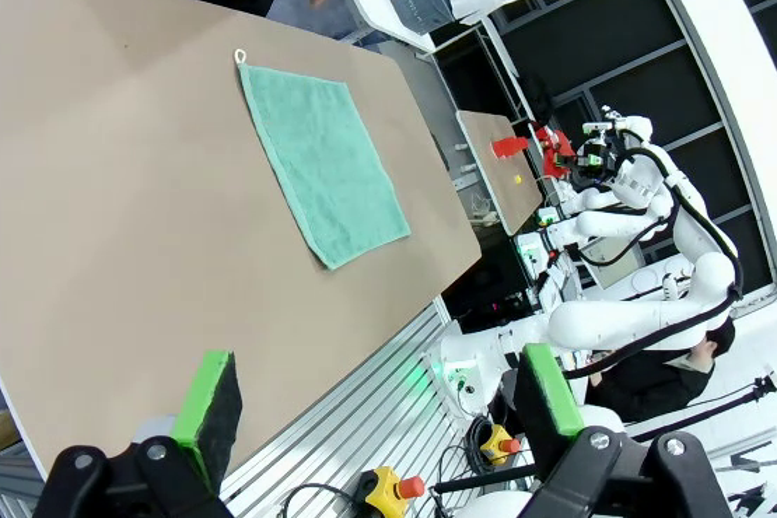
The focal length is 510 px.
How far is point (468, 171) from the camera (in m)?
2.440
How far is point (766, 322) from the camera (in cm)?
332.7
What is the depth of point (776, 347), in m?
2.920
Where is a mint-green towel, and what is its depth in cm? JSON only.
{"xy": [336, 186], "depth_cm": 82.7}
